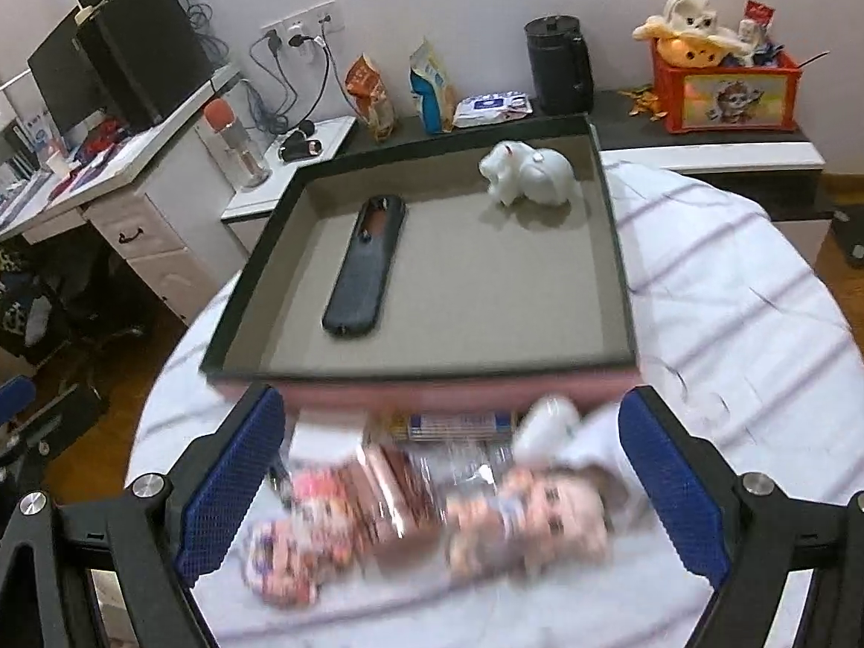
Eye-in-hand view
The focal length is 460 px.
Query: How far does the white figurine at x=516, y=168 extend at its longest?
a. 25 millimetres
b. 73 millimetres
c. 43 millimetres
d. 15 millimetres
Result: b.
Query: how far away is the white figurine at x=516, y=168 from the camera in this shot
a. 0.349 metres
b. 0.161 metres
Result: a.
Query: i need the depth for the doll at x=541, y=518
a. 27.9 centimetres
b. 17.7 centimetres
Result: b.
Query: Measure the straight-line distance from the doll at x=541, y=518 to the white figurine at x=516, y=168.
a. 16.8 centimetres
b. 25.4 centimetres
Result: b.
